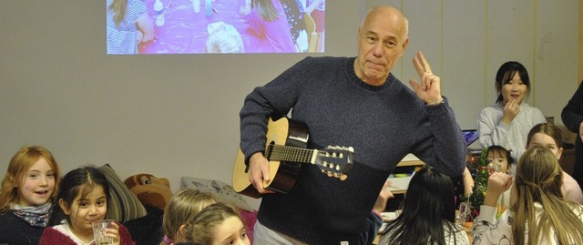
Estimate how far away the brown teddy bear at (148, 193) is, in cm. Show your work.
Opposite edges: (124, 182), (172, 194)
Real size: about 31.7 cm
Size in the image = sqrt((172 - 124)^2 + (194 - 182)^2) = 49 px
Focal length: about 790 px
Depth = focal length * real size / size in the image = 790 * 31.7 / 49 = 511.1 cm
